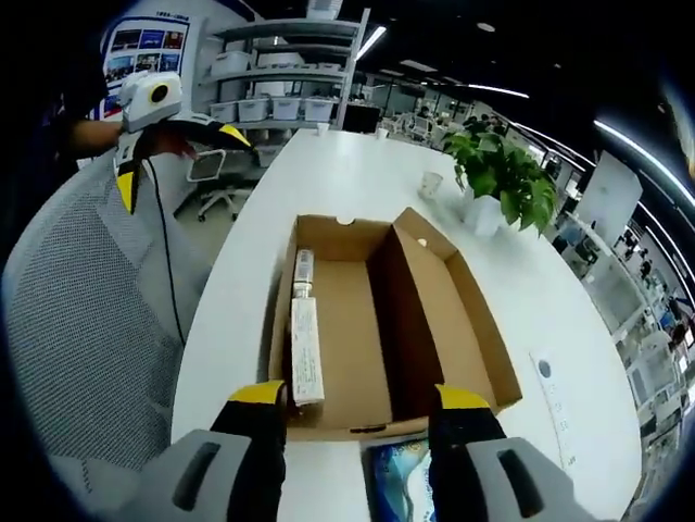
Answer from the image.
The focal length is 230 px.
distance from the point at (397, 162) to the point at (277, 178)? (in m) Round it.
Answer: 0.61 m
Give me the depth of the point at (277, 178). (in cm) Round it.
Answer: 62 cm
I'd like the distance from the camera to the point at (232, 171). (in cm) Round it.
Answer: 138 cm
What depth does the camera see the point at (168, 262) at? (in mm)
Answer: 247 mm
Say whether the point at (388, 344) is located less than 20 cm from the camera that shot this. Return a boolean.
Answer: False
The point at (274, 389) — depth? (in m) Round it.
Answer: 0.09 m
